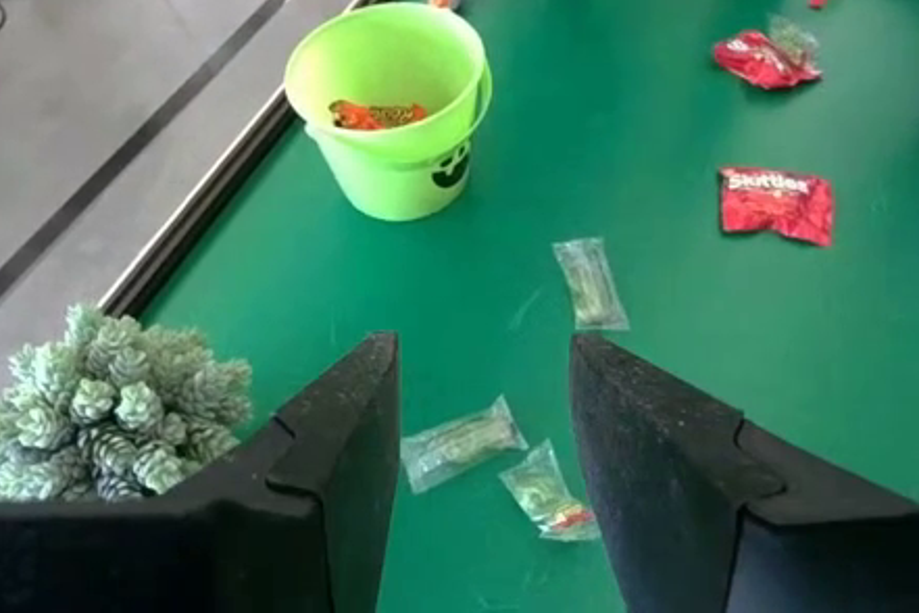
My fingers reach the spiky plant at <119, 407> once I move 6.2 inches to the left, 5.1 inches down and 7.1 inches forward.
